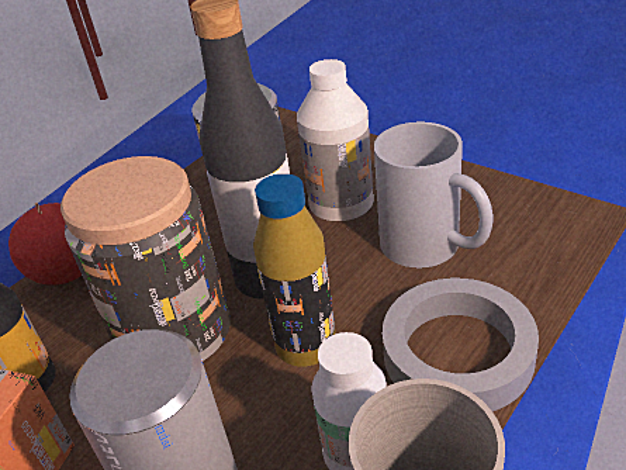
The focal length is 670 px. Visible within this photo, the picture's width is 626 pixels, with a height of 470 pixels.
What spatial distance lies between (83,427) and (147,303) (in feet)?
0.419

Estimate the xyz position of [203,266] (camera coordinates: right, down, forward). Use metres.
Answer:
(-0.075, 0.022, 0.462)

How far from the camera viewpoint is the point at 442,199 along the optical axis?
0.515 metres

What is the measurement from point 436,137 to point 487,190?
0.111 meters

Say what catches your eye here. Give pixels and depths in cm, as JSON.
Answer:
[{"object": "bottle", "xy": [293, 270], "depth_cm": 43.0}, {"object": "mug", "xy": [418, 466], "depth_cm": 37.0}, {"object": "can", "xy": [159, 436], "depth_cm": 32.4}]

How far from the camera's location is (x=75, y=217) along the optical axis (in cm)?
42.2

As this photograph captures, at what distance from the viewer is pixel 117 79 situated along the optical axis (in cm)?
236.8

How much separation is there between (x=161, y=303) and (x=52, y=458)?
11.8 centimetres

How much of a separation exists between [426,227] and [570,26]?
52.1 cm

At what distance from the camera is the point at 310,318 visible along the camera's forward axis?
459 millimetres

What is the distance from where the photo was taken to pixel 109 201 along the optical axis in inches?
16.98

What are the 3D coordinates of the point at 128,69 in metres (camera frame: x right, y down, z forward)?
(-0.656, -0.589, 2.423)

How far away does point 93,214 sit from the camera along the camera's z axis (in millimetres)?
422

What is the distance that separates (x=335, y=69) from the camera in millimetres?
549

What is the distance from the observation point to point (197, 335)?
48.0 centimetres
